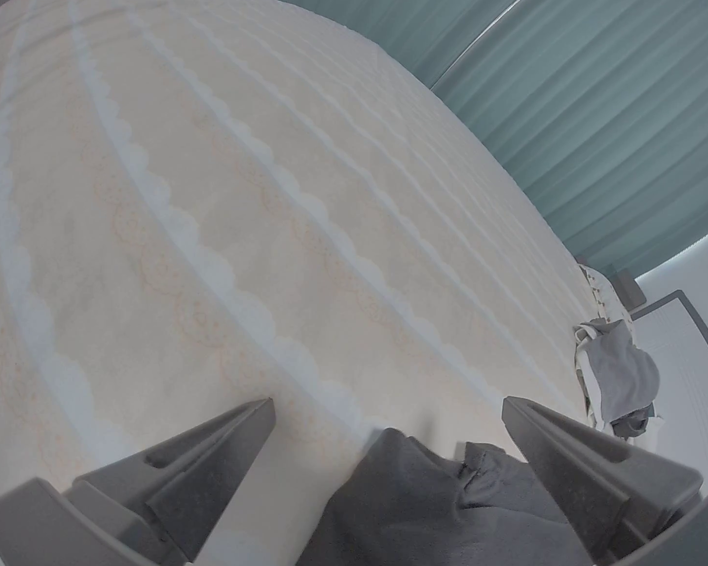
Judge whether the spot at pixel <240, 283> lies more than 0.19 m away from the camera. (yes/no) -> no
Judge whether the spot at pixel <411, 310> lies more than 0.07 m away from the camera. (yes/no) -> yes
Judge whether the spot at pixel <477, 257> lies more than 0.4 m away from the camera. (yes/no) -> no
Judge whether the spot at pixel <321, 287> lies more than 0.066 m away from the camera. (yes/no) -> yes
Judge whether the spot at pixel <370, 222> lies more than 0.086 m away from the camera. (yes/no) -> yes
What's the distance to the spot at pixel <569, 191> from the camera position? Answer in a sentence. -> The spot at pixel <569, 191> appears at a camera distance of 1060 mm.
